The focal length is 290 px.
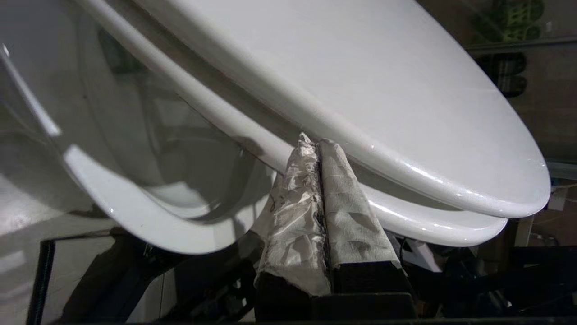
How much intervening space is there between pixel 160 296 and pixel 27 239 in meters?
0.305

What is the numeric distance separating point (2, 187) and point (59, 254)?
0.588ft

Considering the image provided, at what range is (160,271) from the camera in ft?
1.893

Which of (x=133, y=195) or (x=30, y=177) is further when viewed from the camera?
(x=30, y=177)

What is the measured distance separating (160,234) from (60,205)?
0.424 m

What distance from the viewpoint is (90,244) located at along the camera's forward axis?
0.688m

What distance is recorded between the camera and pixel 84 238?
26.76 inches

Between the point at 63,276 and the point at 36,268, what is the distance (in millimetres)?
55

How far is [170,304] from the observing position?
0.604 m

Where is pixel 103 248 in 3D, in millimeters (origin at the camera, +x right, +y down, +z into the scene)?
(-455, 197, 710)

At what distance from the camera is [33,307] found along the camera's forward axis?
2.031 ft

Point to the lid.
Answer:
(383,113)

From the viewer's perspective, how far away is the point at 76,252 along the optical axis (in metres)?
0.668

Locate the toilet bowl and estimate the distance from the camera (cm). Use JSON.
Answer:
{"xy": [135, 221], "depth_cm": 35.5}

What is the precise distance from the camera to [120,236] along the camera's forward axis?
29.02 inches

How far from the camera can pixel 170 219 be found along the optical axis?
390mm

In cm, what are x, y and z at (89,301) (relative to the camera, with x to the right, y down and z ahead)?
(-46.7, 31.1, 67.6)

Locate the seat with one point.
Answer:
(432, 225)

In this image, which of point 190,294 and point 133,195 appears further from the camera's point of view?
point 190,294
